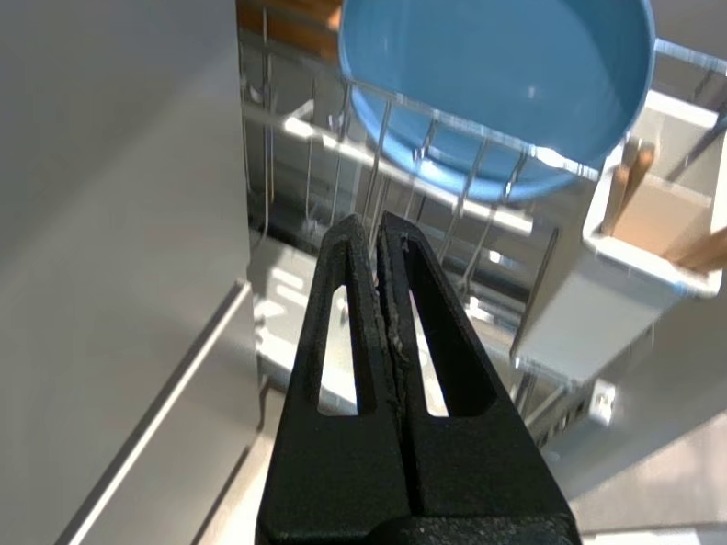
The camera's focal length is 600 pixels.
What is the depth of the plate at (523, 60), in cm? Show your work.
Real size ~ 20.6 cm
Edge pixels: (340, 60), (654, 60)
Apparent size = 654 - 340 = 314 px
Distance = focal length * real size / apparent size = 600 * 20.6 / 314 = 39.4 cm
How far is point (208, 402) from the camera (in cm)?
51.1
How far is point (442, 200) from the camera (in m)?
0.49
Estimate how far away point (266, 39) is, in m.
0.48
